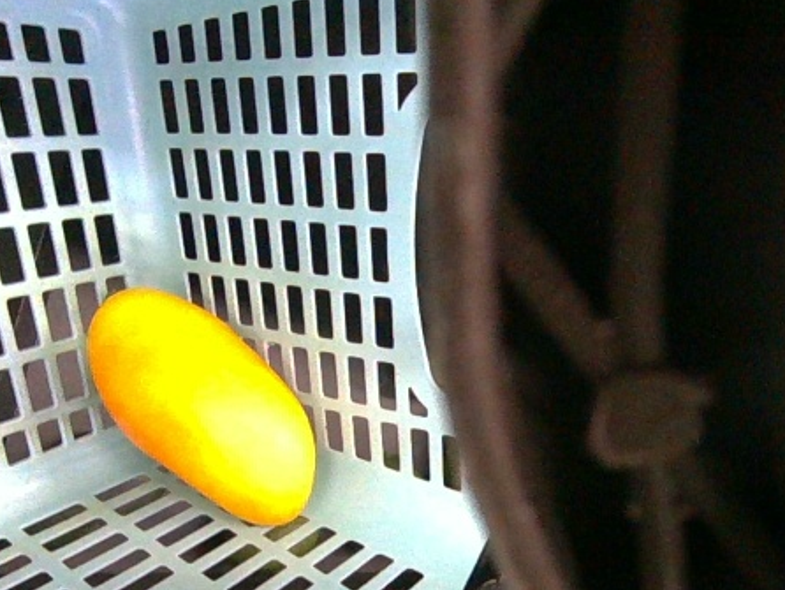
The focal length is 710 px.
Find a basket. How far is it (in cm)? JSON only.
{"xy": [277, 154], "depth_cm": 28.0}
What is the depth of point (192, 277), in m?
0.312
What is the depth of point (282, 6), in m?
0.242
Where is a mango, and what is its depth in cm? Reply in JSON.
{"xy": [201, 405], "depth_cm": 27.3}
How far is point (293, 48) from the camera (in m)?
0.248
